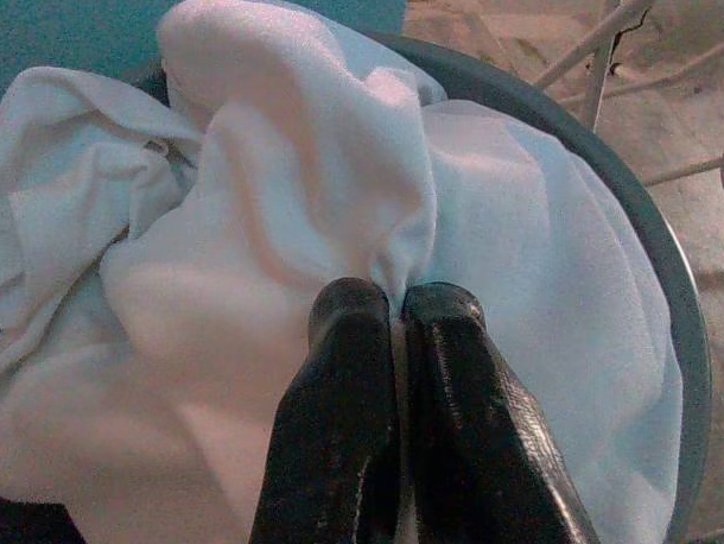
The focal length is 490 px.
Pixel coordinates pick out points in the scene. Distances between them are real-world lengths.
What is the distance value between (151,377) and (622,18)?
27.21 inches

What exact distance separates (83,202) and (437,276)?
0.133 metres

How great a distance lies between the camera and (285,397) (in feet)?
0.222

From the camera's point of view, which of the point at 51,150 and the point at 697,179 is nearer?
the point at 51,150

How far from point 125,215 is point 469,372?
15.2 cm

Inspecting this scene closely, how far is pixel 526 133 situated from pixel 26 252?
0.165 m

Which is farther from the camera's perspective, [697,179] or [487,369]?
[697,179]

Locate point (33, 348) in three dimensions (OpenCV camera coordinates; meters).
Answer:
(-0.109, 0.026, 0.156)

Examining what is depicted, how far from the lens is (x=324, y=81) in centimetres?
10.2

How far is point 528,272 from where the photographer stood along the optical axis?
0.109m

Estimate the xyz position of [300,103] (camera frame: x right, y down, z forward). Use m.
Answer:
(-0.013, -0.037, 0.105)

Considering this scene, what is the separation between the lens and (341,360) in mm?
67

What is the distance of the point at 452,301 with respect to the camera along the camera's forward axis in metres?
0.083

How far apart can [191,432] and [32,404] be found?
67 millimetres

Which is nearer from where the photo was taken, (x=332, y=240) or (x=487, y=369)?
(x=487, y=369)

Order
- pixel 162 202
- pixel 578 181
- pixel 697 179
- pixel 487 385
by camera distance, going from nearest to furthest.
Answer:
1. pixel 487 385
2. pixel 578 181
3. pixel 162 202
4. pixel 697 179

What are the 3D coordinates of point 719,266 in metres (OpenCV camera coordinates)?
(0.687, -0.010, 0.900)

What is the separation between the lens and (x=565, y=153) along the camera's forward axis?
0.453ft

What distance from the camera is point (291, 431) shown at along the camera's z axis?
6.1 cm

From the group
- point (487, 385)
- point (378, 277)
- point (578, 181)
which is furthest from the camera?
point (578, 181)

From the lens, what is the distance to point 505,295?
10.4 centimetres

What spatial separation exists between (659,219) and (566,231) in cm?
10.4

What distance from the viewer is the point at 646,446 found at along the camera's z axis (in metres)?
0.106
